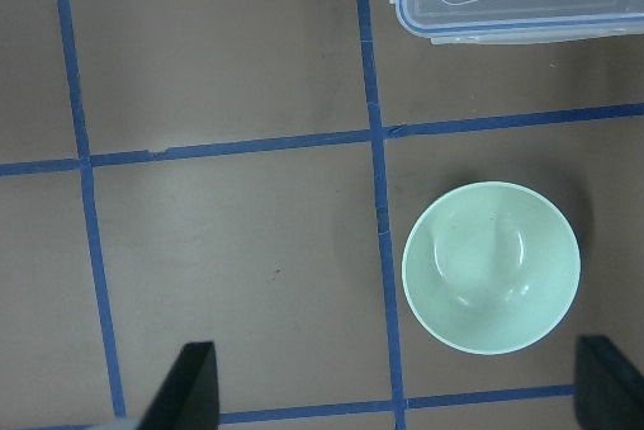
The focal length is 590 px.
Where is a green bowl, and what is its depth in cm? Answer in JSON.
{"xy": [491, 259], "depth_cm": 49.8}
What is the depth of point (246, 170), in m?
0.496
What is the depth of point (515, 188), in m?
0.443
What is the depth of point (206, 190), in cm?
49.8
